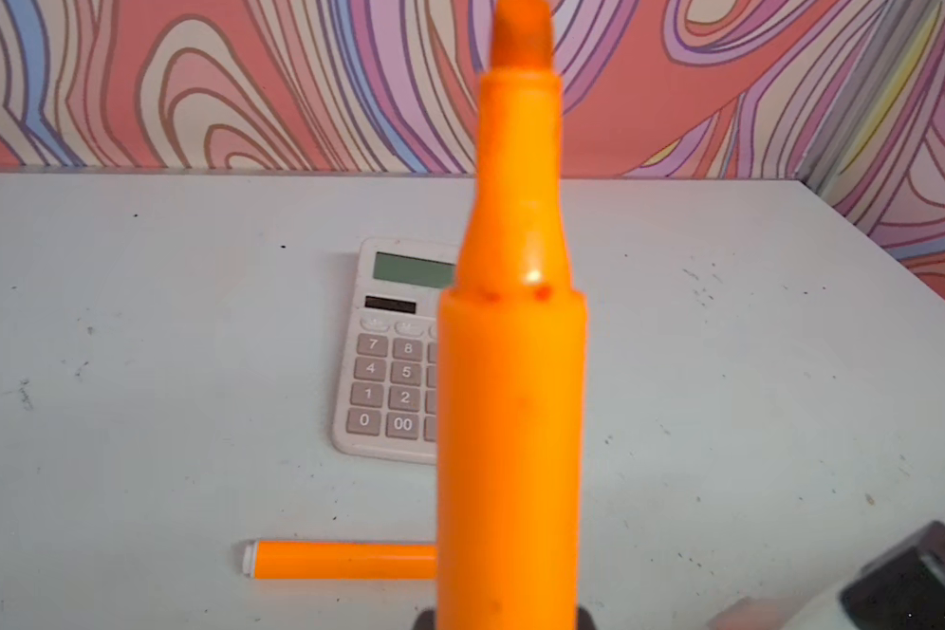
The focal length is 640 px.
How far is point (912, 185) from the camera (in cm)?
75.9
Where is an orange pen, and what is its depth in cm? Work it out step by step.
Location: (510, 309)
Edge pixels: (438, 428), (581, 430)
Span in pixels = sqrt((581 - 438)^2 + (430 - 428)^2) = 143 px
Actual span: about 1.5 cm
Depth = focal length * actual span / span in pixels = 640 * 1.5 / 143 = 6.7 cm
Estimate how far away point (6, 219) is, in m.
0.425
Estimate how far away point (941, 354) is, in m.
0.588
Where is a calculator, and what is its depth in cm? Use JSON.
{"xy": [384, 420], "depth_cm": 35.9}
